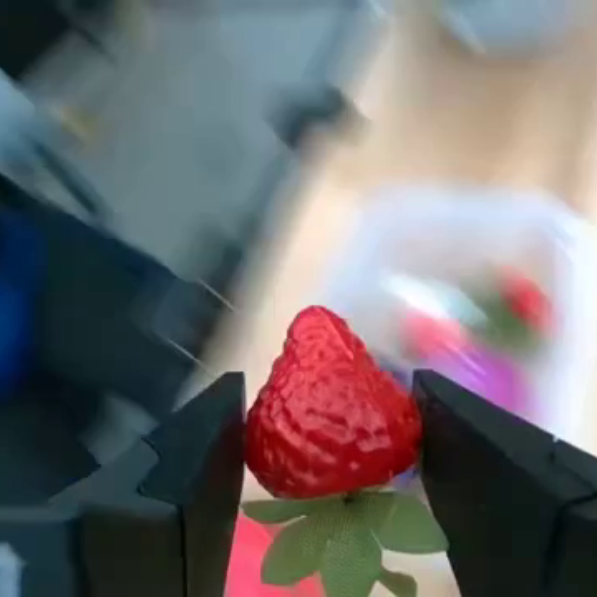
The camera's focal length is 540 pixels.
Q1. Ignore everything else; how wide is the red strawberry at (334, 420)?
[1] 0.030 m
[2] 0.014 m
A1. [1]

